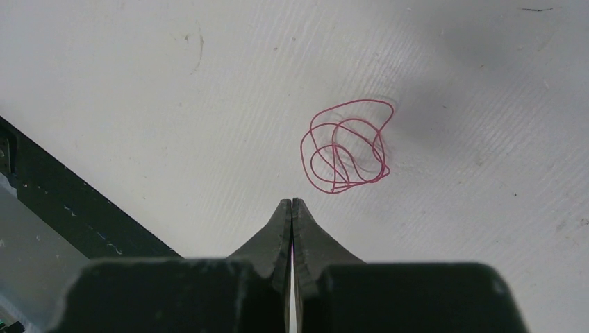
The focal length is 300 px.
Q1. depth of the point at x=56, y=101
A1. Roughly 35.8 cm from the viewpoint.

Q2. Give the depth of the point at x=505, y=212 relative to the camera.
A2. Approximately 20.2 cm.

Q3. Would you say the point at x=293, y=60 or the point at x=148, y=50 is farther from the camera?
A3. It would be the point at x=148, y=50.

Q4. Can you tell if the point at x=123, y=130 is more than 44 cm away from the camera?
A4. no

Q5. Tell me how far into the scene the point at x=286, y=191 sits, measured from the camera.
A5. 26.7 cm.

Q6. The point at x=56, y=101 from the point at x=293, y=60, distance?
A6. approx 31.5 cm

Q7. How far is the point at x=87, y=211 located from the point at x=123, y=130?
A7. They're about 15.9 cm apart.

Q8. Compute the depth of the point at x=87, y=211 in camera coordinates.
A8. Approximately 40.5 cm.

